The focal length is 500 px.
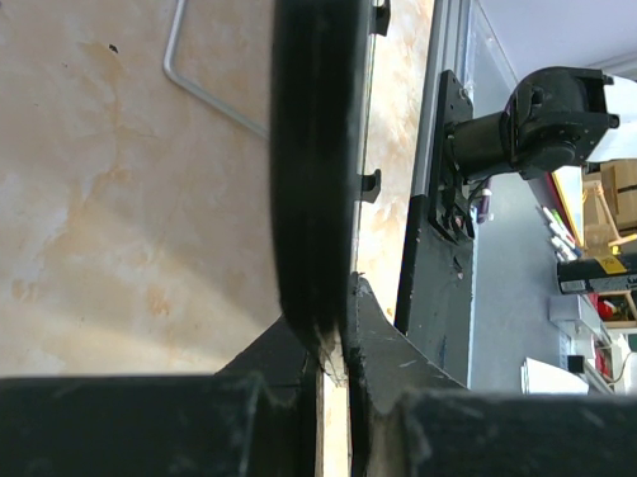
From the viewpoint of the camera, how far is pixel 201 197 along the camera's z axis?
0.26 metres

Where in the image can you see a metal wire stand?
(169, 61)

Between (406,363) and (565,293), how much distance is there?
2.626 feet

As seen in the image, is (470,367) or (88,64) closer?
(88,64)

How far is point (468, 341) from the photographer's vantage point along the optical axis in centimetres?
49.5

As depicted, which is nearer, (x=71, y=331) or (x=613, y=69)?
(x=71, y=331)

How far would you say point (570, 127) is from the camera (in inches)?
16.22

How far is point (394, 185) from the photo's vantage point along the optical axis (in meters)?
0.43

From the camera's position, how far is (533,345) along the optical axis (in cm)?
67.1

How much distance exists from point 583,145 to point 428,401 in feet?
1.51

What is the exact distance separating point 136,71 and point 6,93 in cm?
6.2

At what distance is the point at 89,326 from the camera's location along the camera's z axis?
20.6 centimetres

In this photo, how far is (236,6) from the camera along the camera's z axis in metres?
0.30

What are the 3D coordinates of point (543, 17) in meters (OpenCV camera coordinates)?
(0.330, -0.324, 0.704)

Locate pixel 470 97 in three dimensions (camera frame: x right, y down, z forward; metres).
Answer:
(0.184, -0.172, 0.592)

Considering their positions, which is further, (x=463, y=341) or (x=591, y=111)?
(x=463, y=341)

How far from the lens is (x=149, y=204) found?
0.23 m

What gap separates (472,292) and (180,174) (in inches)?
14.54
